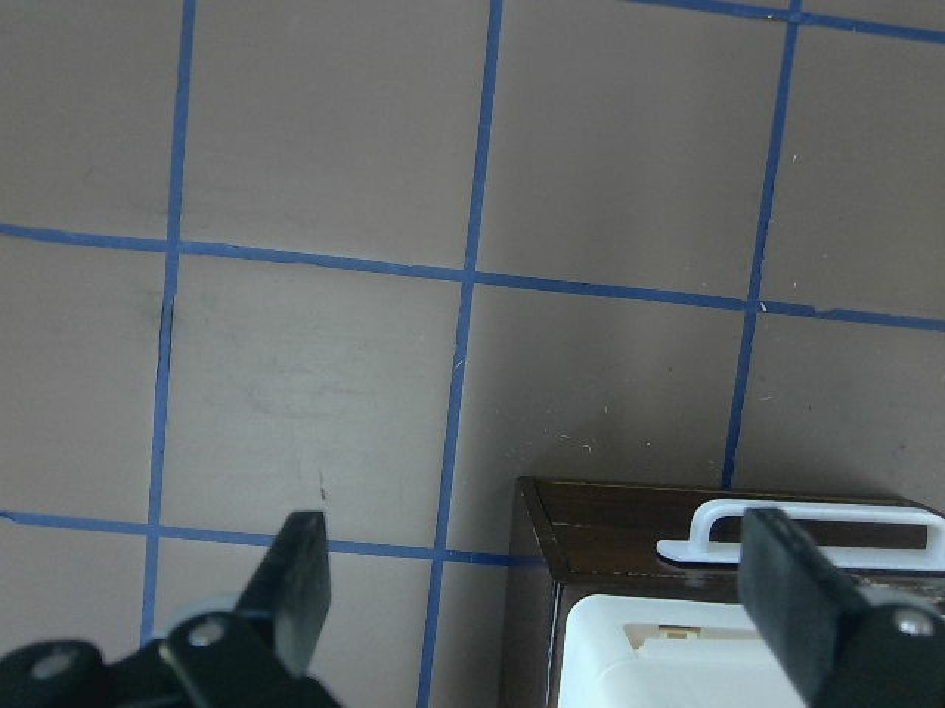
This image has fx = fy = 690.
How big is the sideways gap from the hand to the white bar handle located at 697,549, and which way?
Just about 112 mm right.

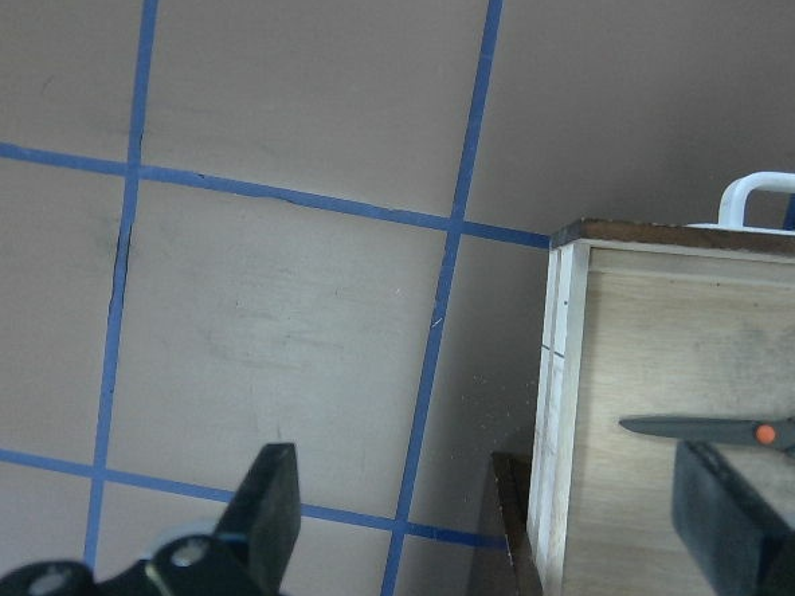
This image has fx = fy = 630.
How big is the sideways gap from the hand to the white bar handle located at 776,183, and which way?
Just about 169 mm right.

